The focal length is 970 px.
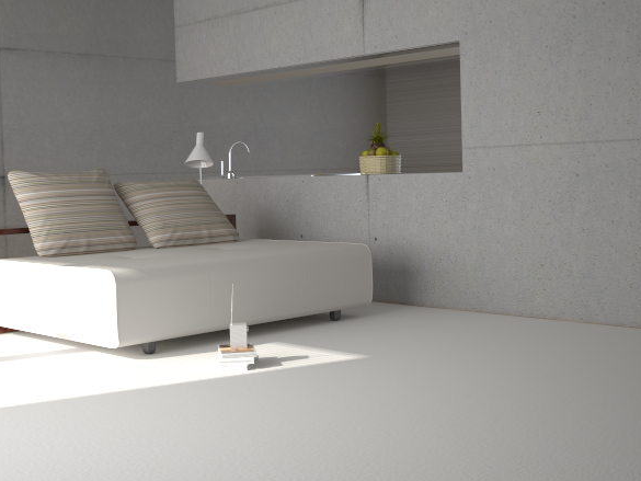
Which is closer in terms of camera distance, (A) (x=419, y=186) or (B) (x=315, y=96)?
(A) (x=419, y=186)

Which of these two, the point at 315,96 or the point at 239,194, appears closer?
the point at 239,194

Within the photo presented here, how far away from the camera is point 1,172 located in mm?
9139

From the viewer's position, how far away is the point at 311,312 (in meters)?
6.52

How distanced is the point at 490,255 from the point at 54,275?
302 centimetres

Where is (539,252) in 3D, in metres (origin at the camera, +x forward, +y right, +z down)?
(6.63, 1.50, 0.08)

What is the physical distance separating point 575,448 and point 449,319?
10.4 feet

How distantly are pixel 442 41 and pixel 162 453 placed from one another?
4.38 meters

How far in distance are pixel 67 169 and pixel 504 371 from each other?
599 centimetres

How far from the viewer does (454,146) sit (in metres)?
12.2

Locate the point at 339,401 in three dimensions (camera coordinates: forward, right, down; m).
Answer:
(4.39, 0.08, 0.73)

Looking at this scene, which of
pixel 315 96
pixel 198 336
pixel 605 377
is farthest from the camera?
pixel 315 96

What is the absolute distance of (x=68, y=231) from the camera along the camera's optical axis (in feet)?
21.8

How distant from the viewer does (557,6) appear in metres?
6.40

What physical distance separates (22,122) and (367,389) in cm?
588

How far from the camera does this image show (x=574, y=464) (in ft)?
11.1

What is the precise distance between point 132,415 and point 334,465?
1.18 meters

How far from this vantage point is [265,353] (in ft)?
18.5

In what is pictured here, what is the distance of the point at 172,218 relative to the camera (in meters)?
7.19

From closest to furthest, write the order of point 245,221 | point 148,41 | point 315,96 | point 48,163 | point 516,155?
point 516,155
point 245,221
point 48,163
point 148,41
point 315,96

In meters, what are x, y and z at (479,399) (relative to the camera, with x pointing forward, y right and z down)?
(4.36, 0.71, 0.71)

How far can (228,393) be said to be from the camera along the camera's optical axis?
15.1 ft
